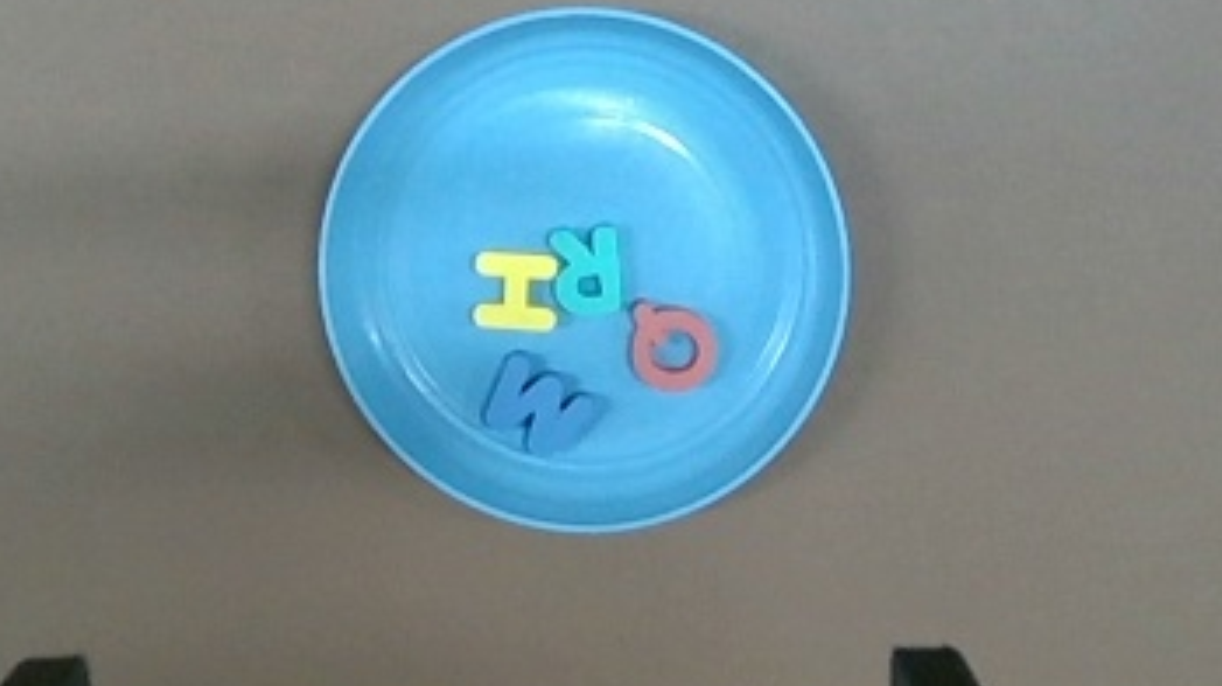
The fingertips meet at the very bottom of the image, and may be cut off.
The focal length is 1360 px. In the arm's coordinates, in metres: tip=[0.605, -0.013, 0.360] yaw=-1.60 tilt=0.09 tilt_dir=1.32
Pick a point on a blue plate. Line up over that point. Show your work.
Blue plate: at (589, 180)
Spot straight below the gripper: (634, 242)
Offset right in the image ≈ -0.017 m
Offset up in the image ≈ 0.024 m
Image right, in the arm's axes = (cos(yaw), sin(yaw)) = (cos(-1.60), sin(-1.60)) = (-0.029, -1.000)
Image up, in the arm's axes = (-sin(yaw), cos(yaw)) = (1.000, -0.029)
Move = offset right × image right + offset up × image up = -0.017 × (-0.029, -1.000) + 0.024 × (1.000, -0.029) = (0.024, 0.016) m
Goal = tip + move = (0.605, -0.013) + (0.024, 0.016) = (0.629, 0.003) m
Distance to move = √(0.024² + 0.016²) = 0.029 m
Lined up before moving (within 0.02 m)? 0.029 ≥ 0.02, so no
